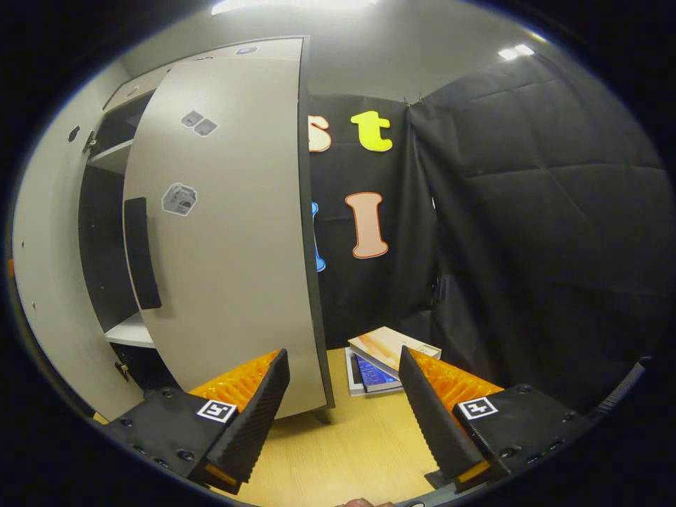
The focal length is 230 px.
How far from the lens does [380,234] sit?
3.033ft

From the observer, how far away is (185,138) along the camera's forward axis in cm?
20.9

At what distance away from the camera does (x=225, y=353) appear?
0.269m

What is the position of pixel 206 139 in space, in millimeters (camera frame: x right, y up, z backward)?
(-176, 175, -223)

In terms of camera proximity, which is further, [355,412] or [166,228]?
[355,412]

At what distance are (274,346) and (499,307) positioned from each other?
0.743 metres

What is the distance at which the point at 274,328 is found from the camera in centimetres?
29.5

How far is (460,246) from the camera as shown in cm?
80.1

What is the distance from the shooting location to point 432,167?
0.869 meters

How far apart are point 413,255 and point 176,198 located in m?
0.917

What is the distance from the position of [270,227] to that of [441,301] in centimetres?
88.7

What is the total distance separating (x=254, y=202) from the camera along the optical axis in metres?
0.265

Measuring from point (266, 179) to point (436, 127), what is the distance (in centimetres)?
91.1

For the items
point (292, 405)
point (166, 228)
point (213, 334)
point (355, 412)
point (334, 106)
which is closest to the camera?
point (166, 228)

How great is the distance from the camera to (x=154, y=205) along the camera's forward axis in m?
0.207

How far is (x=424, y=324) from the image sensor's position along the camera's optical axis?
0.927 m

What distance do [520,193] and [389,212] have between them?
55.7cm

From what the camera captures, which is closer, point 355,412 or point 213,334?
point 213,334

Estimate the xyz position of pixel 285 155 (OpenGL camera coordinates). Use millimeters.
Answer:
(-71, 151, -271)

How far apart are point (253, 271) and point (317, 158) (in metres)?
0.710

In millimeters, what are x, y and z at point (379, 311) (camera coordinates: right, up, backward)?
(185, -291, -940)

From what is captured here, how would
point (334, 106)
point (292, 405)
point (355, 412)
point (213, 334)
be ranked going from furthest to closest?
1. point (334, 106)
2. point (355, 412)
3. point (292, 405)
4. point (213, 334)

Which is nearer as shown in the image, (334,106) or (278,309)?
(278,309)
